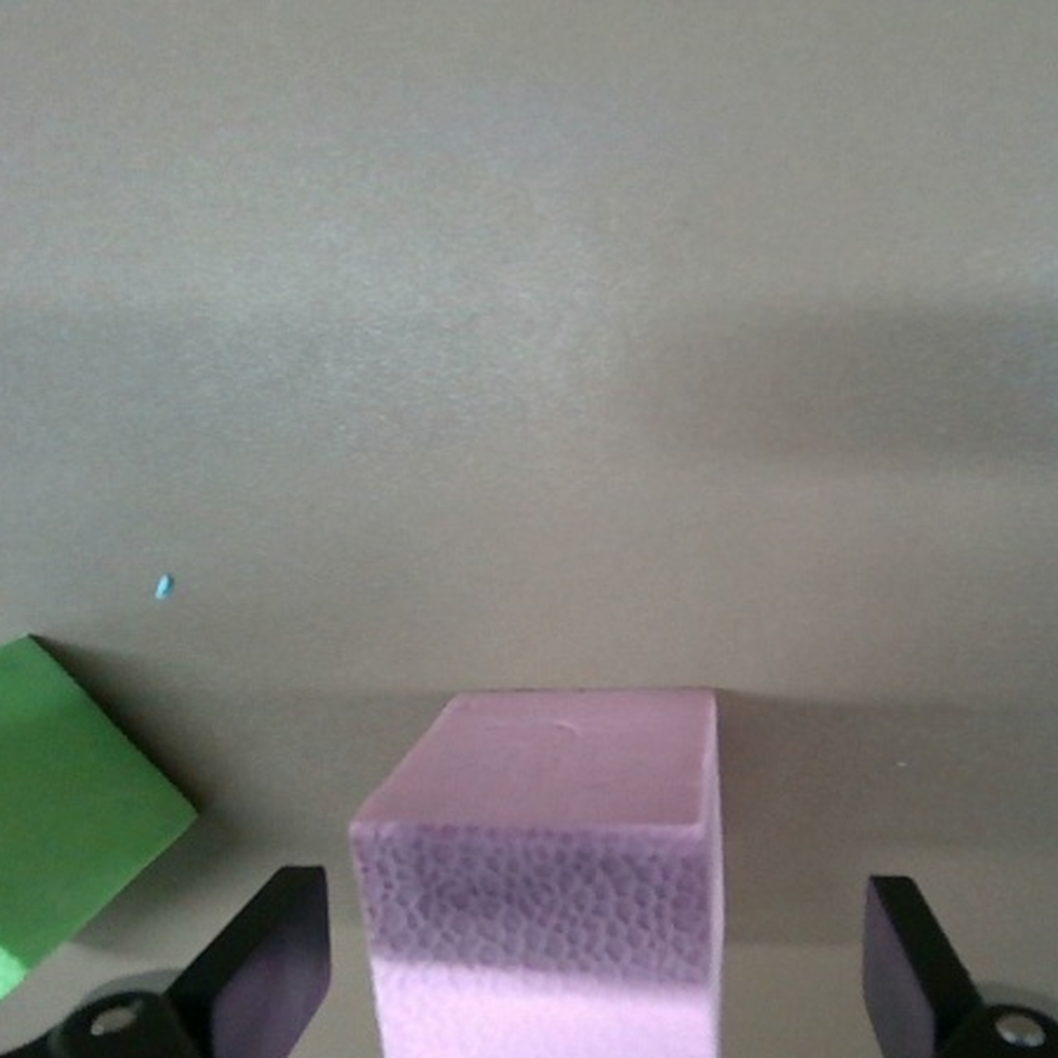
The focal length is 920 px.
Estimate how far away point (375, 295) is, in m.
0.192
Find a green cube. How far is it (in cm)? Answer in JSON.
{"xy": [31, 811], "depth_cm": 19.0}
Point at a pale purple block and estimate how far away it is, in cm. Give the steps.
Position in the image: (540, 847)
Opposite edges: (364, 908), (722, 908)
Size in pixels = 722 − 364 = 358 px
True size ≈ 6.1 cm
Distance from the camera = focal length × true size / size in pixels = 920 × 6.1 / 358 = 15.7 cm
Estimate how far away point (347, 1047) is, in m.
0.241
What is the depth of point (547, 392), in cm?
19.4
